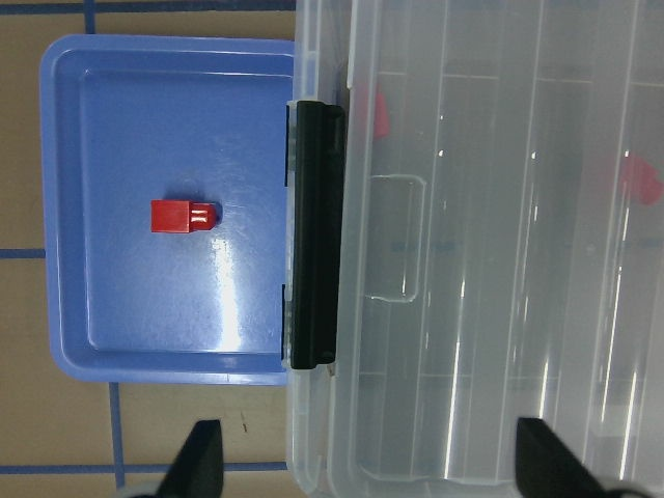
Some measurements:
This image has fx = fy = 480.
point <162, 178> depth	48 centimetres
point <30, 61> depth (from camera)	47 centimetres
camera-to-point <79, 80> distance	47 centimetres
